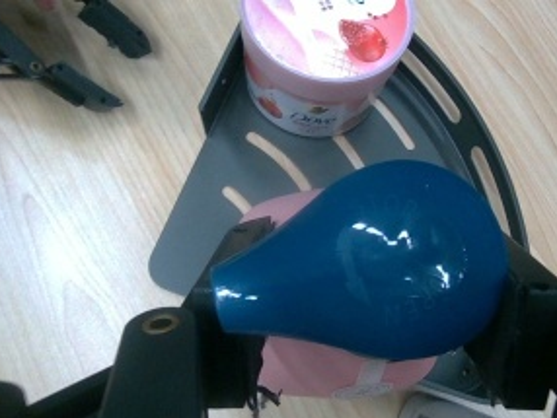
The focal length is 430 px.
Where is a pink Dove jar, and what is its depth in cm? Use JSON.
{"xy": [326, 45], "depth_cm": 22.1}
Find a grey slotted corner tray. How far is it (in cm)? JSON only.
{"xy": [234, 164], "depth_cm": 27.2}
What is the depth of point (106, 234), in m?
0.254
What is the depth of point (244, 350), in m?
0.079
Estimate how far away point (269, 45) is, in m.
0.216
